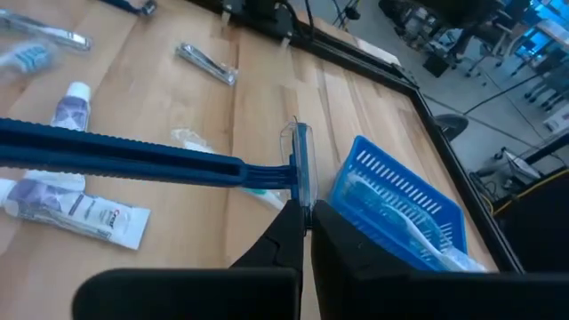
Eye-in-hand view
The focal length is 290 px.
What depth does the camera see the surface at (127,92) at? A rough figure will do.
~29cm.
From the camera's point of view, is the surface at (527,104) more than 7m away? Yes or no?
No.
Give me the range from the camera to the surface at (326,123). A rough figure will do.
~42cm.
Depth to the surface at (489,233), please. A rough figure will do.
~42cm.
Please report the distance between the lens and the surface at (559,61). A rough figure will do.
~401cm.
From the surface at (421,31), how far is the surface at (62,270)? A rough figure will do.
~477cm.
